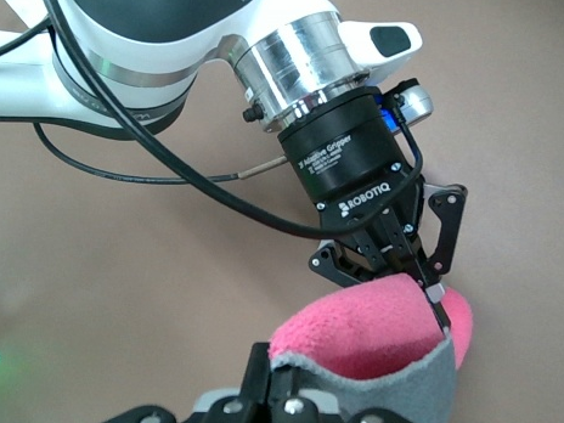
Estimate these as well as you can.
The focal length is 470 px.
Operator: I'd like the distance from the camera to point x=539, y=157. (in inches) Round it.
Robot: 19
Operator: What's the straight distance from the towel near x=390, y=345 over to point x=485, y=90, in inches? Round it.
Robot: 17
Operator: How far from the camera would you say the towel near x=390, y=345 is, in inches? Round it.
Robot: 7
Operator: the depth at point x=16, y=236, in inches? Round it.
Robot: 28
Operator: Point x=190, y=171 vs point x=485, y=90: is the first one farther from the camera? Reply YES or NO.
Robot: NO.
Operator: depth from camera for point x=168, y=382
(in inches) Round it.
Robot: 23
